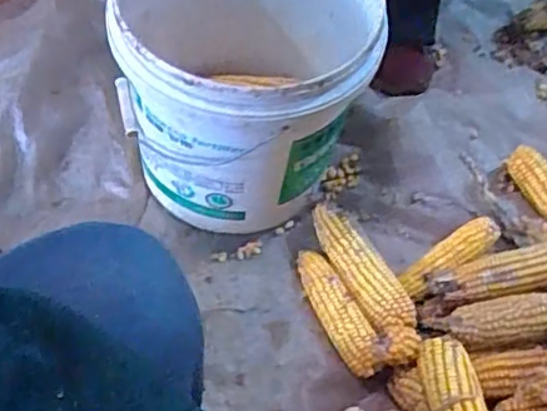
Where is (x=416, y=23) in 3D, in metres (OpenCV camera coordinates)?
(0.178, -0.229, 0.935)

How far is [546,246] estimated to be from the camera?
30.56 inches

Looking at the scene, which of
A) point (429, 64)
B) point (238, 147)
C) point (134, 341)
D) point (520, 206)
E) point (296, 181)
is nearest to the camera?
point (134, 341)

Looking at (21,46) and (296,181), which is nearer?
(296,181)

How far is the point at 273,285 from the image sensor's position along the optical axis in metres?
0.80

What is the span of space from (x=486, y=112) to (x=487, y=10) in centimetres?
17.6

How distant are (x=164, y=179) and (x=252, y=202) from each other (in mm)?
100

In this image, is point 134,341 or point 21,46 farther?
point 21,46

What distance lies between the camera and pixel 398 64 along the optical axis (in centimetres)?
92.6

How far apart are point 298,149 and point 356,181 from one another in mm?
181

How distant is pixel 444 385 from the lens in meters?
0.67

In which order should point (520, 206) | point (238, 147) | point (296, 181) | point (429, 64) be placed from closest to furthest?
1. point (238, 147)
2. point (296, 181)
3. point (520, 206)
4. point (429, 64)

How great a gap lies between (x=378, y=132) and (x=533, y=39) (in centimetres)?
27.0

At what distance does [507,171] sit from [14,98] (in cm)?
60.1

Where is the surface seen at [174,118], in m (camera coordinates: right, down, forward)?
(-0.094, -0.082, 0.674)

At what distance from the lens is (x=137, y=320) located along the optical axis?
12.78 inches

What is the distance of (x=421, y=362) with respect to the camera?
703mm

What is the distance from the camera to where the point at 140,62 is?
2.087 ft

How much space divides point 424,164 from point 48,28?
1.628ft

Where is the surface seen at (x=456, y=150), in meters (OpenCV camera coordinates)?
(0.217, -0.064, 0.883)

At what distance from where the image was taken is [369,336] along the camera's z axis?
73.1cm

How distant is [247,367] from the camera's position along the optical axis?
0.75 m

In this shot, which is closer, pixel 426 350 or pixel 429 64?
pixel 426 350
